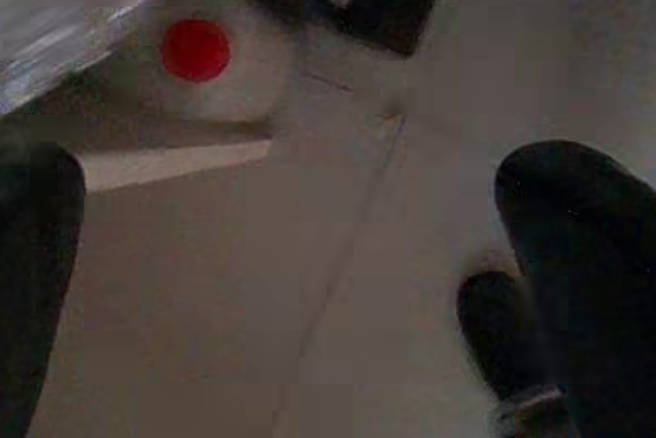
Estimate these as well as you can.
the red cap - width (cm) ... 5.1
